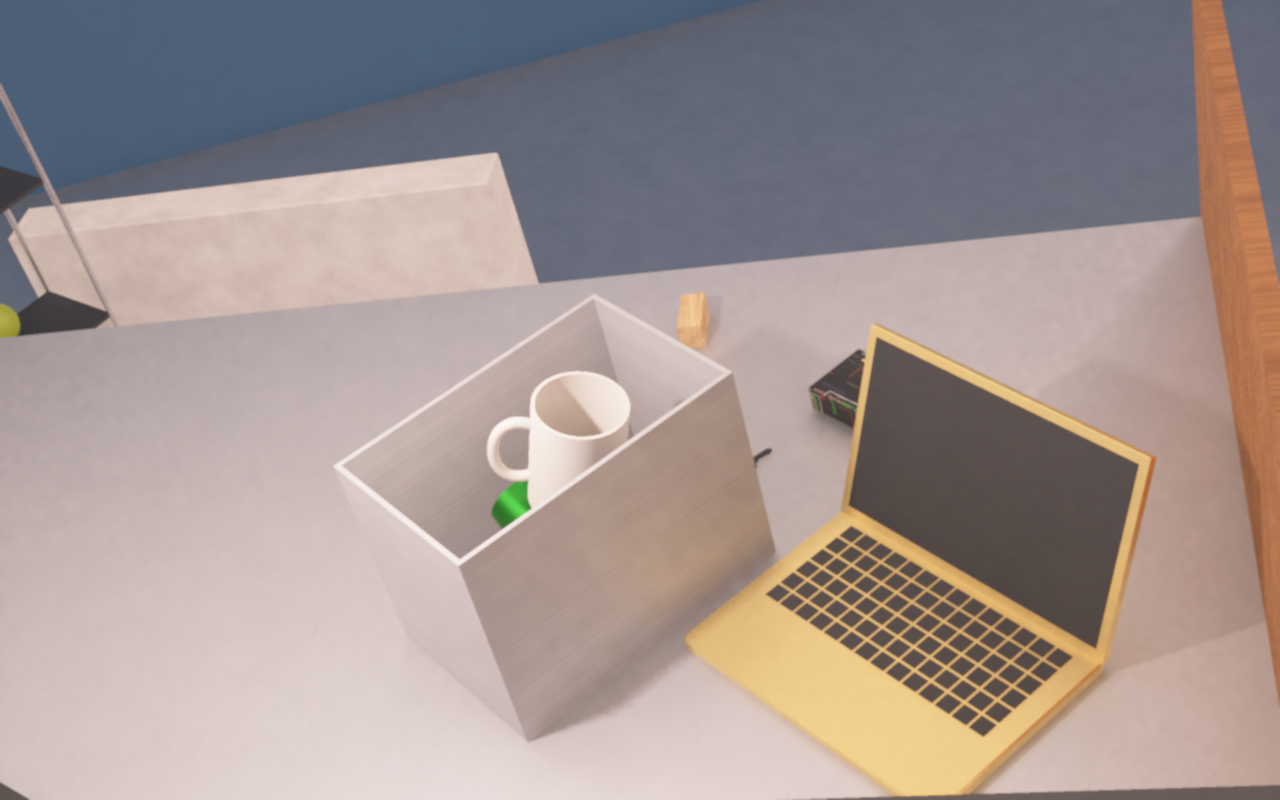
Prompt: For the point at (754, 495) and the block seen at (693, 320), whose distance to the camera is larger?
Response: the block seen at (693, 320)

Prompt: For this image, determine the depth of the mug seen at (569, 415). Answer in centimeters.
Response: about 167 centimeters

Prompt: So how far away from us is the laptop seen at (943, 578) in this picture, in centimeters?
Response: about 167 centimeters

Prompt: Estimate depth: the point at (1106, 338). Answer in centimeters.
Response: about 189 centimeters

